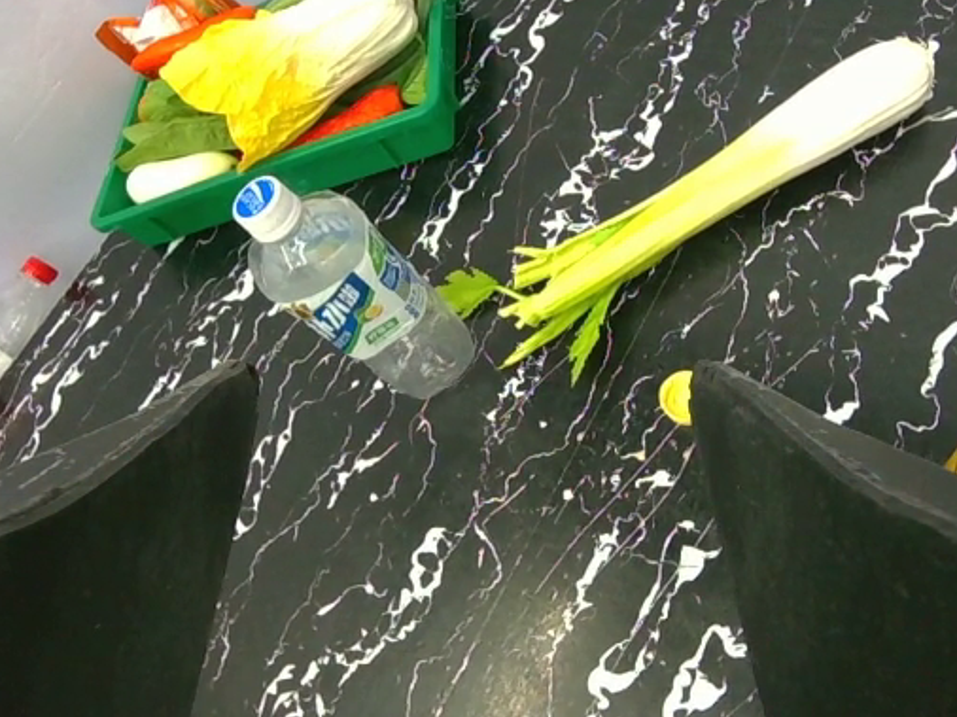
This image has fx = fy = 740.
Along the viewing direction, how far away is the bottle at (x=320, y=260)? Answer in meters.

about 0.392 m

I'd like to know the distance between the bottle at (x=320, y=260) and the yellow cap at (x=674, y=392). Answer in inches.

about 8.5 in

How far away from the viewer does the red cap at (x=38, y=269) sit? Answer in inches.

about 29.7 in

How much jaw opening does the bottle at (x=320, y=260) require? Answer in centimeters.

about 6.4 cm

